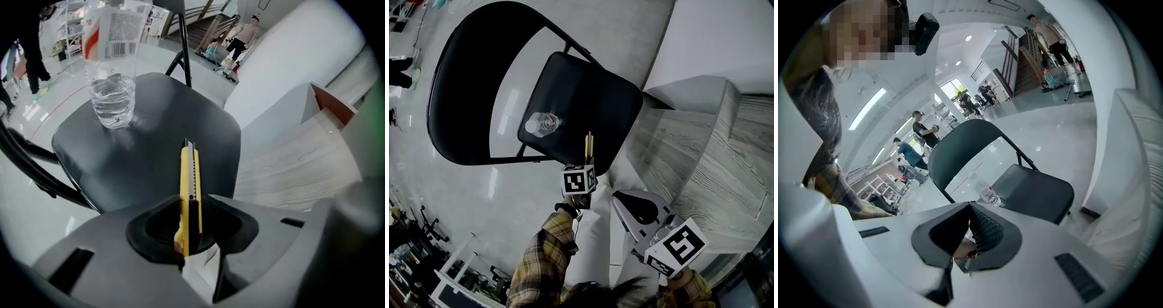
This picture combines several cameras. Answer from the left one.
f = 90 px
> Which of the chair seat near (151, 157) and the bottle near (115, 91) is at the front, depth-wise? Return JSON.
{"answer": "bottle"}
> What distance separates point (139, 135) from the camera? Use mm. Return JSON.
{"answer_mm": 137}
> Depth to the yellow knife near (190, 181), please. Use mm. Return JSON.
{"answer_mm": 118}
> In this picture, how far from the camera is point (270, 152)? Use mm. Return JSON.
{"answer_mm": 303}
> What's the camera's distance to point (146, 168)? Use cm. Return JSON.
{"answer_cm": 12.0}
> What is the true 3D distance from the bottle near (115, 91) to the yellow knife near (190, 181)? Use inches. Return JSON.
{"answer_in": 5.9}
